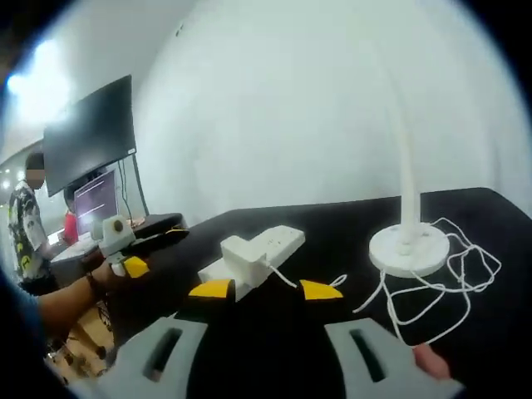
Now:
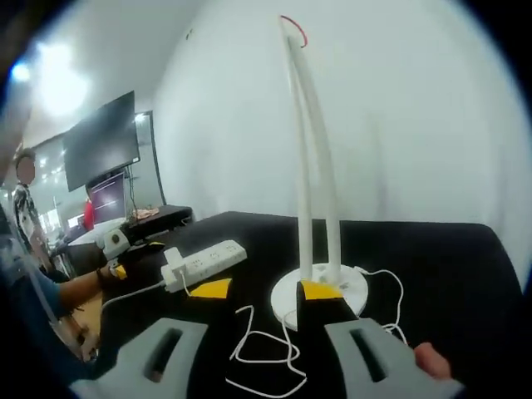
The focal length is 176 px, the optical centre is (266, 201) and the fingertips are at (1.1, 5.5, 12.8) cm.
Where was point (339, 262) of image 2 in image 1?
[421, 226]
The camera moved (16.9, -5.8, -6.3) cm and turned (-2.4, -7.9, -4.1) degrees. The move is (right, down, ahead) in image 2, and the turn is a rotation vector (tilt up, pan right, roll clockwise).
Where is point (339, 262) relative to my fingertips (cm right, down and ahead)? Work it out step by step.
In image 1: (421, 226)
Lens distortion: too large to triangulate
Depth by eye: about 23.0 cm
Right of the camera: about 10.6 cm
Down from the camera: about 8.9 cm
Offset = (right, down, depth) - fingertips = (10.6, 8.9, 23.0) - (1.1, 5.5, 12.8) = (9.5, 3.4, 10.2) cm
Is that point where the fingertips would close? no
